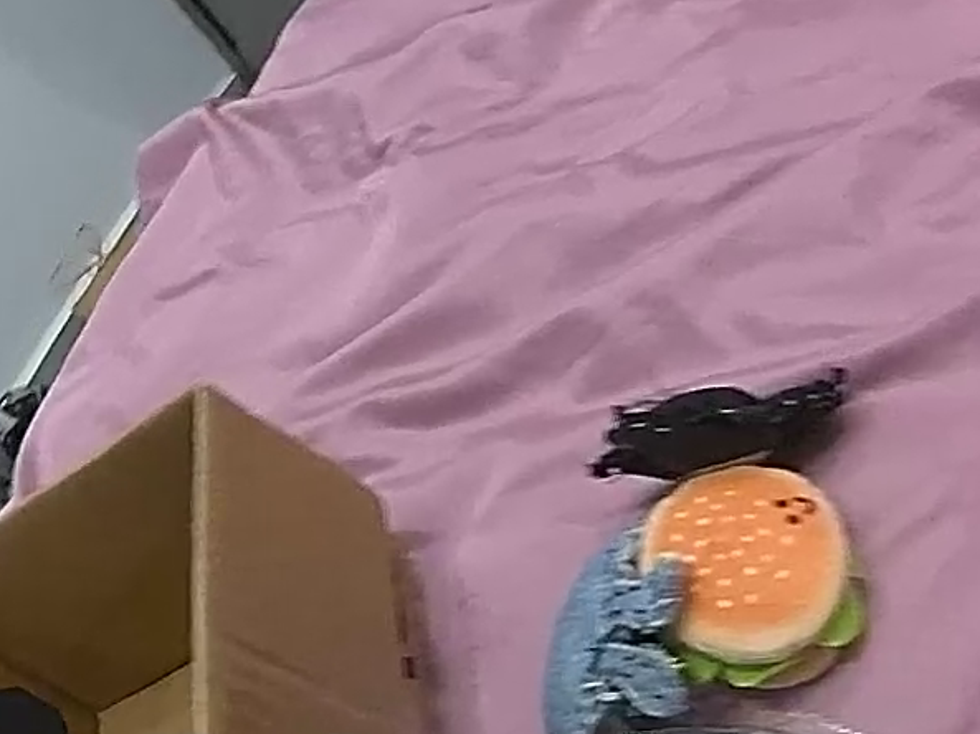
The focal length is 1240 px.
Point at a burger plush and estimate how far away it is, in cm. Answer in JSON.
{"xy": [759, 543], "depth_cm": 28.3}
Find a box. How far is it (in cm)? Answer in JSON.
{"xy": [209, 581], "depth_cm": 28.2}
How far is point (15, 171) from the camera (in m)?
1.432
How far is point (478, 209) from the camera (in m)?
0.464
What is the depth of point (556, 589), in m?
0.349
